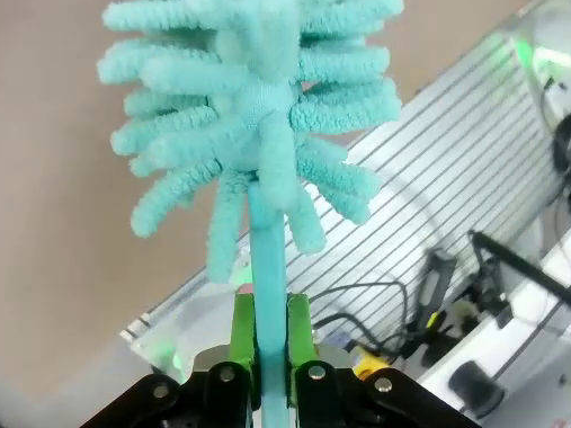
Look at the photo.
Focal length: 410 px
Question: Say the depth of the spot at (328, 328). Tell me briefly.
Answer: Somewhere near 697 millimeters.

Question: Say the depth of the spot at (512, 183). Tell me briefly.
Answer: Somewhere near 744 millimeters.

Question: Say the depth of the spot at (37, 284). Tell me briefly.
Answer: Somewhere near 369 millimeters.

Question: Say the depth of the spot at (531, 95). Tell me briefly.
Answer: Somewhere near 670 millimeters.

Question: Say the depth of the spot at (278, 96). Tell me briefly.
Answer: Somewhere near 98 millimeters.

